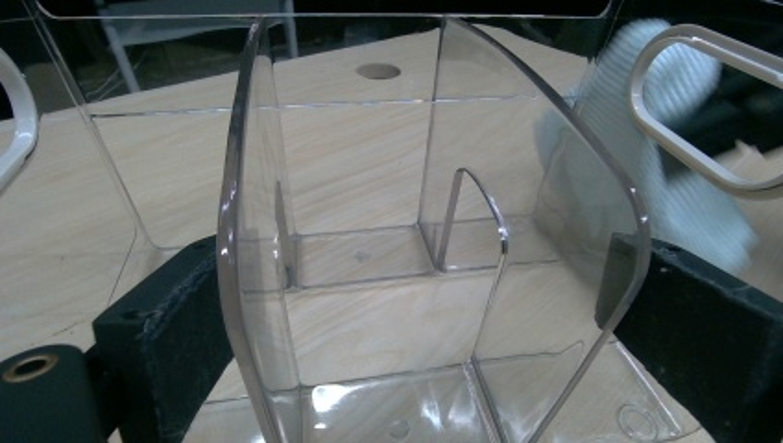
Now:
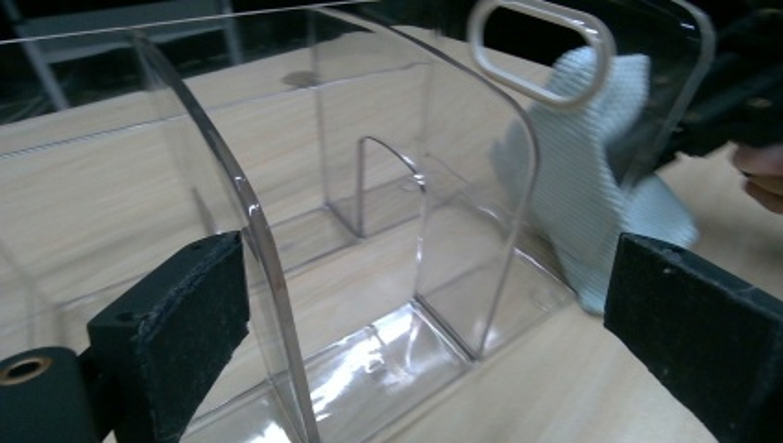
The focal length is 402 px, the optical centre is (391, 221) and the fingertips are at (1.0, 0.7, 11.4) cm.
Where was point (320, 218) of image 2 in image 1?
[407, 236]
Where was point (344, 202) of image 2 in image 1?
[433, 227]
